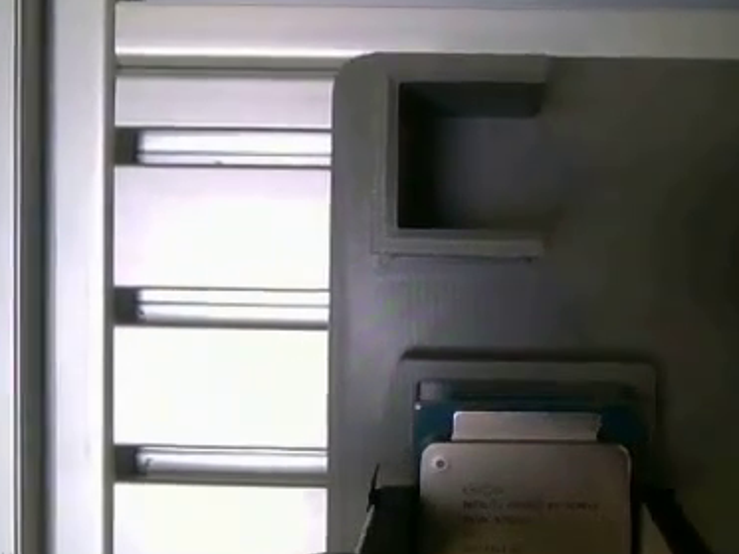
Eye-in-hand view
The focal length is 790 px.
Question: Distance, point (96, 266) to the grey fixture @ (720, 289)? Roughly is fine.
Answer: 15 cm

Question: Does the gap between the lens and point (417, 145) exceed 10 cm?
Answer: yes

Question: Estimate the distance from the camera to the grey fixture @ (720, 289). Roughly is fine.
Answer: 18 cm

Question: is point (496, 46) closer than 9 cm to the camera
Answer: no

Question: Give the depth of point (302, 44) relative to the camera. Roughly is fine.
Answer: 19 cm

